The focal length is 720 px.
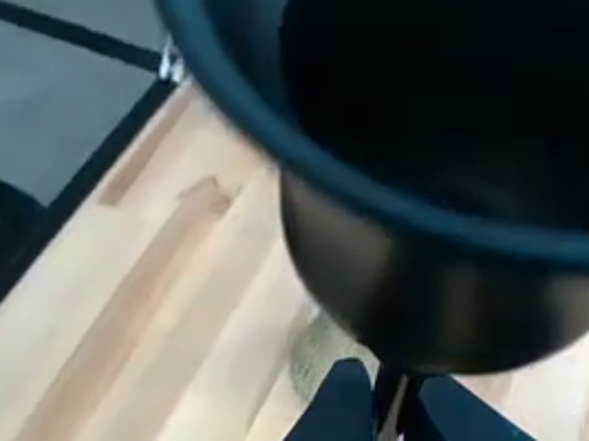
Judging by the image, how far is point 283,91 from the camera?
85 mm

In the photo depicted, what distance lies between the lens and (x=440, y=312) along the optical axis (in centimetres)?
6.6

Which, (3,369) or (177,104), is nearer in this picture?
(3,369)

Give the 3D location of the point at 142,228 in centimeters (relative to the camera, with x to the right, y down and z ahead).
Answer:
(-10.6, 0.6, 51.0)

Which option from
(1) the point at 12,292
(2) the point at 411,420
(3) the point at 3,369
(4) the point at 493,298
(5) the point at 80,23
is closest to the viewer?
(4) the point at 493,298

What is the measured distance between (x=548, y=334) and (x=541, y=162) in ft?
0.12

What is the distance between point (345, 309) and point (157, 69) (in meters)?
0.60

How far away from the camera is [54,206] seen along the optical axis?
52.4 centimetres

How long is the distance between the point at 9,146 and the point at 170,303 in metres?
1.37

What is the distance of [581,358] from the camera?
0.44 meters

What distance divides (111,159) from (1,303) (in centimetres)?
13.5

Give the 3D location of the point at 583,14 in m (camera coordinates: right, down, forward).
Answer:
(0.037, -0.026, 0.092)

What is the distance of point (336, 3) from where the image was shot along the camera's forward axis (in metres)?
0.09

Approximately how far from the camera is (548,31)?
0.311ft

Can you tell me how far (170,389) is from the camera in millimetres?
436

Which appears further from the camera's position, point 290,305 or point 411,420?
point 290,305

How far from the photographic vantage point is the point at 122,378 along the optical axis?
441 mm

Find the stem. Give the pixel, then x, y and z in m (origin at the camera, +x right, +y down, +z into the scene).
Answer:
(387, 398), at (0.012, 0.024, 0.093)

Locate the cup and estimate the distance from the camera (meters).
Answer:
[565, 95], 0.096 meters
